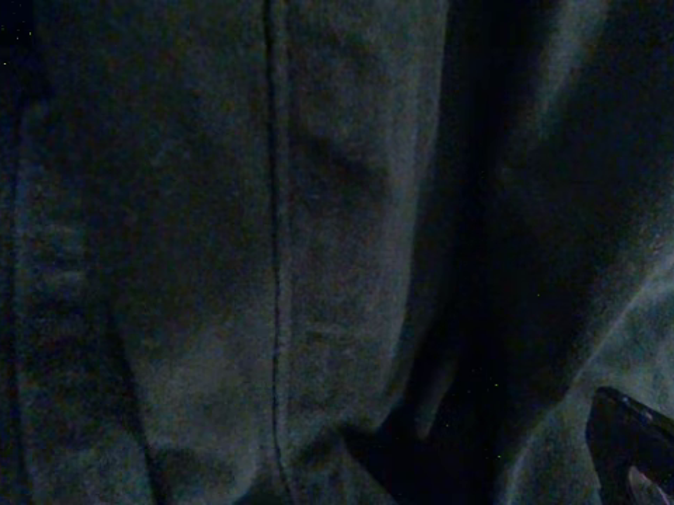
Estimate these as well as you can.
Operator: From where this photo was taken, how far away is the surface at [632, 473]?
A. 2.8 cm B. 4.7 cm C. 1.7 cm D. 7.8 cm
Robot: D
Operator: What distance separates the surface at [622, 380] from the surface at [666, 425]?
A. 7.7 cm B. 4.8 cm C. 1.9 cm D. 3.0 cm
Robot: A
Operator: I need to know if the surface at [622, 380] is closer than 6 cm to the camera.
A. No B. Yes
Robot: A
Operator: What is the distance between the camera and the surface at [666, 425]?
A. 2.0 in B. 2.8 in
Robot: B
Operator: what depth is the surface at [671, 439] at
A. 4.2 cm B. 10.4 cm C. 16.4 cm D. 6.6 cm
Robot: D
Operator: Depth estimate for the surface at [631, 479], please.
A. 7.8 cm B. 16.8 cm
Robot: A
